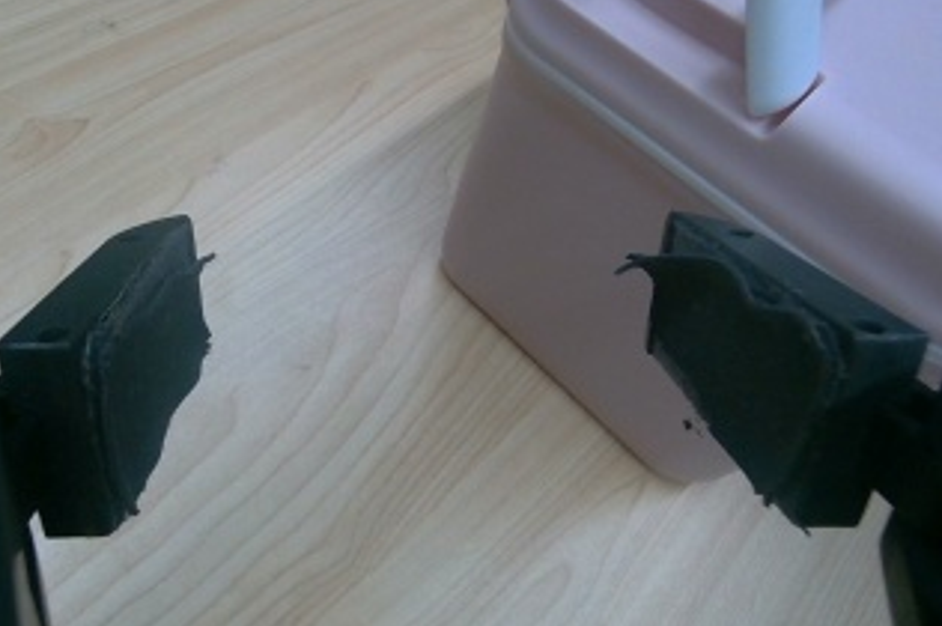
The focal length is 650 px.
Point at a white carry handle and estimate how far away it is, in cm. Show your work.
Location: (785, 58)
Edges: (746, 16), (821, 16)
Size in pixels = 821 - 746 = 75 px
Real size: about 1.6 cm
Distance from the camera = focal length * real size / size in pixels = 650 * 1.6 / 75 = 13.9 cm
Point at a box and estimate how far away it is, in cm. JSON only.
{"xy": [868, 177], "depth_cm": 13.9}
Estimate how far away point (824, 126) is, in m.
0.143
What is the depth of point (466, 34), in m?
0.390
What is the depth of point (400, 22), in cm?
38.8
